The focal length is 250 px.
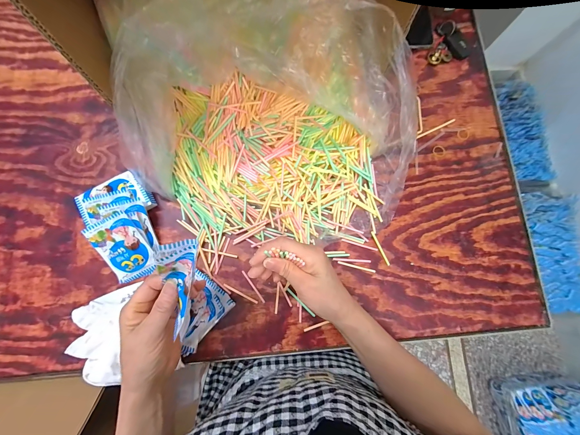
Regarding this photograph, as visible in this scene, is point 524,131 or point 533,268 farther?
point 524,131

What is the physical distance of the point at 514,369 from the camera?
965 millimetres

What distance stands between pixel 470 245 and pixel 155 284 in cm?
47.5

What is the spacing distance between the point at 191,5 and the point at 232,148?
180 millimetres

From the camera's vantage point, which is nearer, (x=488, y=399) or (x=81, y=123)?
(x=81, y=123)

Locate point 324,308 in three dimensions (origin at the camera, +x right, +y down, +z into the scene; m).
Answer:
(0.038, 0.101, 0.275)

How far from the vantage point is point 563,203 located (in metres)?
0.857

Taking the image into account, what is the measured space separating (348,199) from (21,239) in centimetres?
55.1

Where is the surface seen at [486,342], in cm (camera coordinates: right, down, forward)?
(77.3, 49.4, 97.7)

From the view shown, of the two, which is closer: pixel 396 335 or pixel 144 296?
pixel 144 296

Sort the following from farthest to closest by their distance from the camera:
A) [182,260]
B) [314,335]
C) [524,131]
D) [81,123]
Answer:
[524,131]
[81,123]
[314,335]
[182,260]

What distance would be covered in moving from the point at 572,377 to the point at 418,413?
3.563 feet

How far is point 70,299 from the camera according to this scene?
0.399 metres

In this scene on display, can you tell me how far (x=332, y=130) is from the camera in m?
0.415

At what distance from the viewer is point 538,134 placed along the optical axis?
0.935 m

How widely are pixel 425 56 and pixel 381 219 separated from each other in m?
0.335

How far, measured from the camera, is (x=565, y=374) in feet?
2.947

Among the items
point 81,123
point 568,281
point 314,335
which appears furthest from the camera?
point 568,281

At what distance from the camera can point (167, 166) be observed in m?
0.389

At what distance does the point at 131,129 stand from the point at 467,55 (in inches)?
23.87

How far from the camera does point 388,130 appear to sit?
410mm

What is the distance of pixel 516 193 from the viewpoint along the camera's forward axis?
16.96 inches

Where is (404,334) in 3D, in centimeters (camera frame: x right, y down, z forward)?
(18.3, 18.7, 39.6)
